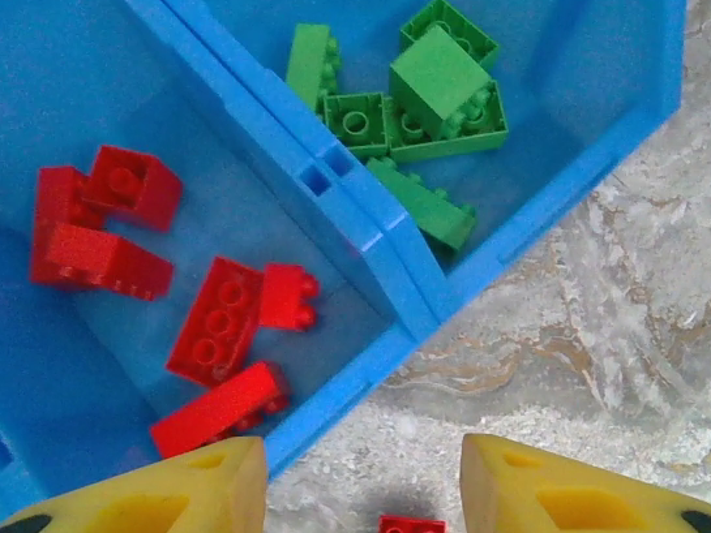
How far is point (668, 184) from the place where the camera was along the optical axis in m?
0.285

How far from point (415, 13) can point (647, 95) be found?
0.151m

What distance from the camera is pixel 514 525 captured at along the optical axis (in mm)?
62

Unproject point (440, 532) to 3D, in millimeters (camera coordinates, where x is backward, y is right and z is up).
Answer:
(-234, 39, -123)

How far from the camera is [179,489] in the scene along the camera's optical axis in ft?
0.229

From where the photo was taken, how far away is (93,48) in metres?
0.259

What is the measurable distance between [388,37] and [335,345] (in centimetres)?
19.1

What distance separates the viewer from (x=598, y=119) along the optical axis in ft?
0.872

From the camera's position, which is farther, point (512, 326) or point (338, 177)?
point (512, 326)

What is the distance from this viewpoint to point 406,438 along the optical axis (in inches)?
10.51

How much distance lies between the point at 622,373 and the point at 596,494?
226mm

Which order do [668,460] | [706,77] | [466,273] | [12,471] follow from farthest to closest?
1. [706,77]
2. [668,460]
3. [466,273]
4. [12,471]

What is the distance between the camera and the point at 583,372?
0.267 metres

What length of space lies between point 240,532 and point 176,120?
0.926 ft

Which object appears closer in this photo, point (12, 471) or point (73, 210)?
point (12, 471)

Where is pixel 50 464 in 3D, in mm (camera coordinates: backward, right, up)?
(-180, -109, -71)

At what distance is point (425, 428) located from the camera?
267 mm

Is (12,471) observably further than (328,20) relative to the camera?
No

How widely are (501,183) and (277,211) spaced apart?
129mm

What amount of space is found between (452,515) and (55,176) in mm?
275

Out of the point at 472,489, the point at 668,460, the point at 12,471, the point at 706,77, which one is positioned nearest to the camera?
the point at 472,489

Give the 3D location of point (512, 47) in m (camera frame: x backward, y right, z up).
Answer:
(-0.279, 0.086, 0.120)

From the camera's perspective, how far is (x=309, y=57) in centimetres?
28.0
